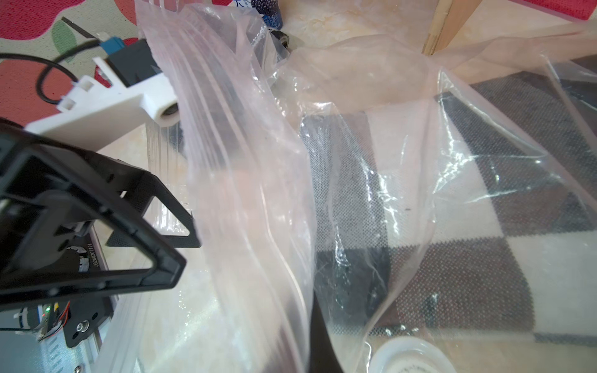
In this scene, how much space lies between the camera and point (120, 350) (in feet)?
0.94

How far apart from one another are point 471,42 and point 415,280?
34.4cm

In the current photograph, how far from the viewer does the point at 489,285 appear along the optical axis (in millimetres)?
137

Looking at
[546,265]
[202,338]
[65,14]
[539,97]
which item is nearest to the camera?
[546,265]

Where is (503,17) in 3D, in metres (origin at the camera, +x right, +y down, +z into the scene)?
(0.301, -0.225, 0.306)

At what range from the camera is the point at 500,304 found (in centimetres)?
13.4

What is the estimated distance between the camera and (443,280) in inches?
5.68

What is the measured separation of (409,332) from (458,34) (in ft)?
1.26

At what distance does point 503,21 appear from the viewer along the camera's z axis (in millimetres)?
304

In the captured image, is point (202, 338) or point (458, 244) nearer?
point (458, 244)

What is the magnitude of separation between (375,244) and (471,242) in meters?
0.06

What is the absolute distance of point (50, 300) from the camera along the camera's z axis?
0.271 feet

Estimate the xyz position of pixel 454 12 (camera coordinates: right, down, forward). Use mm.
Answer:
(178, -180, 238)

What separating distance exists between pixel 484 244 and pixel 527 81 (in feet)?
0.44

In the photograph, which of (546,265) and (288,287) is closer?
(288,287)

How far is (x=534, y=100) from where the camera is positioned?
159 mm

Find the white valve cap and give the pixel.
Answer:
(410, 355)

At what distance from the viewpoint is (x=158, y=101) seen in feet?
0.35
